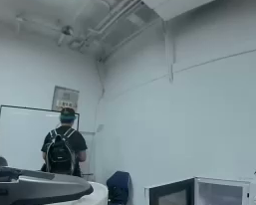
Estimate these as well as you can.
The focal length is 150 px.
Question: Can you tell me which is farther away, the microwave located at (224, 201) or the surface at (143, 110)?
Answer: Of the microwave located at (224, 201) and the surface at (143, 110), the more remote from the camera is the surface at (143, 110).

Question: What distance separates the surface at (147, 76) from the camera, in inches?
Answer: The surface at (147, 76) appears at a camera distance of 83.1 in.

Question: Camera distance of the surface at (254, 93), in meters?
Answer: The camera sees the surface at (254, 93) at a depth of 0.974 m.

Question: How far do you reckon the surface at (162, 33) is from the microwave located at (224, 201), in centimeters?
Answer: The vector from the surface at (162, 33) to the microwave located at (224, 201) has a length of 216.8 cm.

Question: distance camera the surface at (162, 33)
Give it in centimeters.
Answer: The z-distance from the camera to the surface at (162, 33) is 210.6 cm.

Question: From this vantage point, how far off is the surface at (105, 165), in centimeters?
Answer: From the lens, the surface at (105, 165) is about 247.0 cm away.

